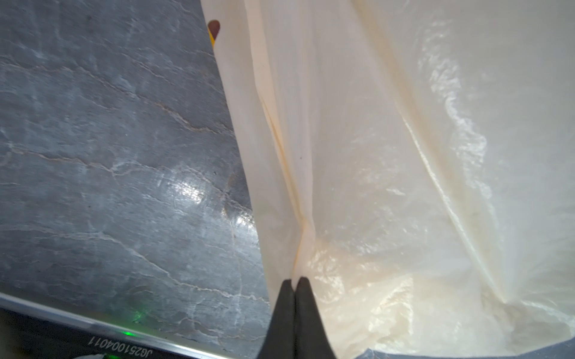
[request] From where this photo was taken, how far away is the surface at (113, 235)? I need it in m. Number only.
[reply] 0.138
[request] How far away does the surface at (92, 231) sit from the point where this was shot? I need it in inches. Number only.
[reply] 5.3
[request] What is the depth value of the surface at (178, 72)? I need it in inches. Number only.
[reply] 4.8
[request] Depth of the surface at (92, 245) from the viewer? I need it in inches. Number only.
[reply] 5.4
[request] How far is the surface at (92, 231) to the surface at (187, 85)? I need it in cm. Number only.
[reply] 11.1
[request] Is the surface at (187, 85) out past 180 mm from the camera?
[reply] No.
